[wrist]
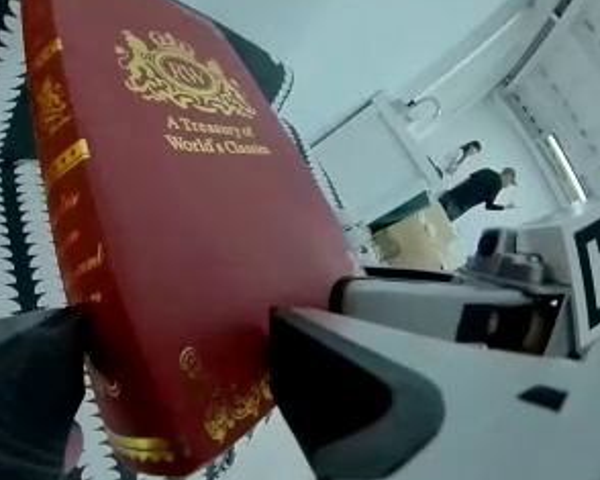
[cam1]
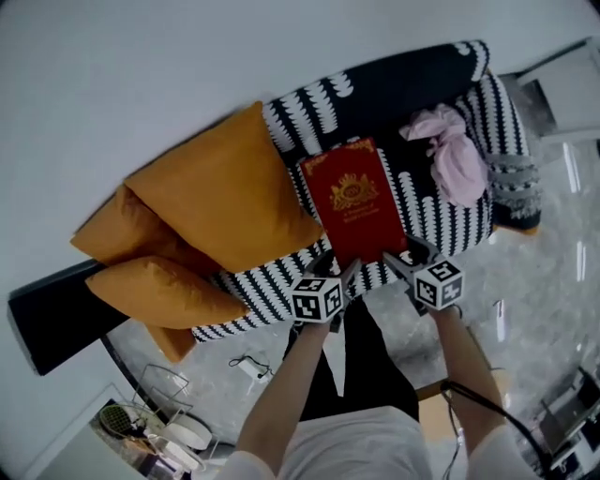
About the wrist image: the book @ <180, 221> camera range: 9.5 cm
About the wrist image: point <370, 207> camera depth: 153.1 cm
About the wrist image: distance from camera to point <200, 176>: 10.7 cm
